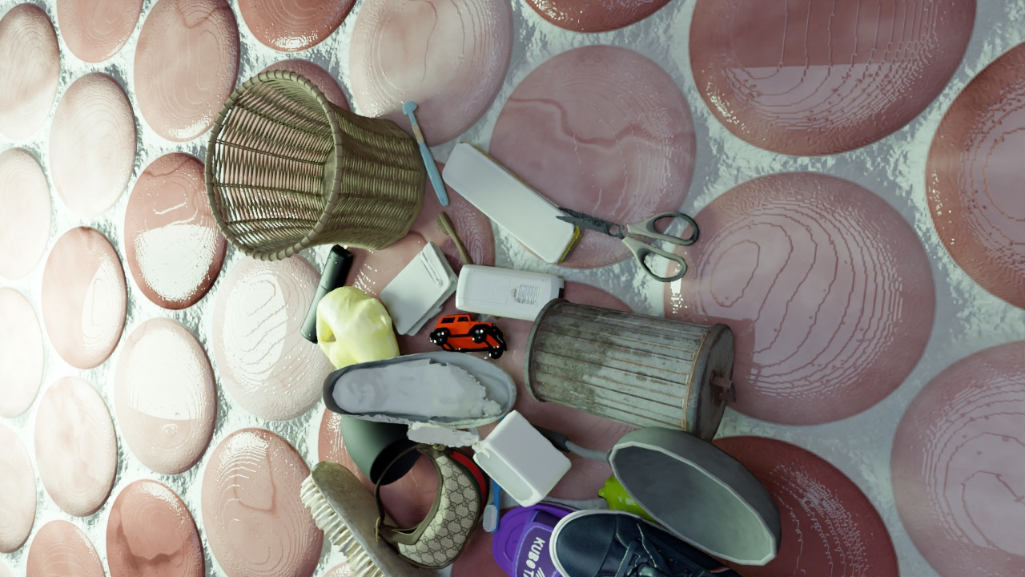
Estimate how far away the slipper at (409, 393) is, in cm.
94.1
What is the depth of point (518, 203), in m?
0.91
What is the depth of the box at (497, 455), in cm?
86.8
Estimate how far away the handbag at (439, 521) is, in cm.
95.2
